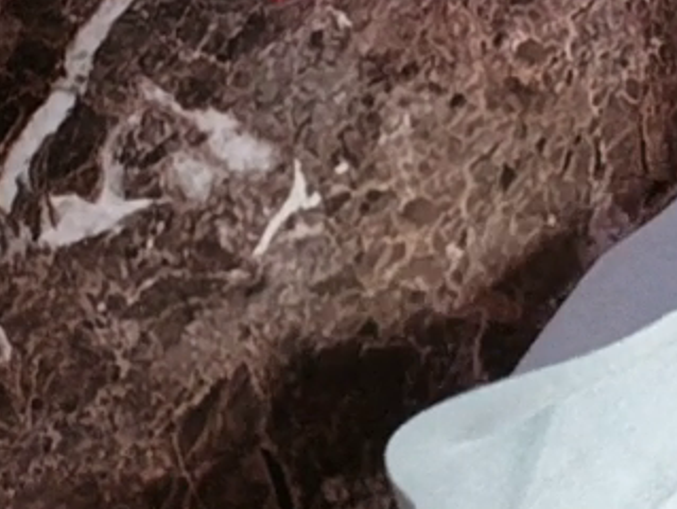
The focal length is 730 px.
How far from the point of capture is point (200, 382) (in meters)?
0.12

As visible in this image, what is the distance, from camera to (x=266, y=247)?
0.13 metres

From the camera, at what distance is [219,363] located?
4.91 inches

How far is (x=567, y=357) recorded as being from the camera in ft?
0.43

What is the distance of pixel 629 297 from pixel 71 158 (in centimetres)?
10.6

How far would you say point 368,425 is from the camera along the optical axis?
12.8 cm

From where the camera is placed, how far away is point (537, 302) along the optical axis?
134 mm

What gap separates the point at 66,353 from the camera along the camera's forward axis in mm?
121

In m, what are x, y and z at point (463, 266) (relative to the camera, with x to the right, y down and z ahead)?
(0.023, 0.002, 0.132)

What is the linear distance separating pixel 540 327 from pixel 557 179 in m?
0.03

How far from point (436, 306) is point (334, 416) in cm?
2.7

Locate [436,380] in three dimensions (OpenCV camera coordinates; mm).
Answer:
(17, 23, 130)

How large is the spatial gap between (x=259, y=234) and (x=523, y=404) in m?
0.06

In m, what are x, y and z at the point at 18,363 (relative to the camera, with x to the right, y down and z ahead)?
(-0.056, 0.020, 0.119)

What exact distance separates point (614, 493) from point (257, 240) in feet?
0.28

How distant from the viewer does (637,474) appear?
0.13 metres

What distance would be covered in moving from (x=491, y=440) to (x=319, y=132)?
0.210ft

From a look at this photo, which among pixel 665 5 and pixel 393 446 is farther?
pixel 665 5

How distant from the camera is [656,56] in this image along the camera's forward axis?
14.2cm
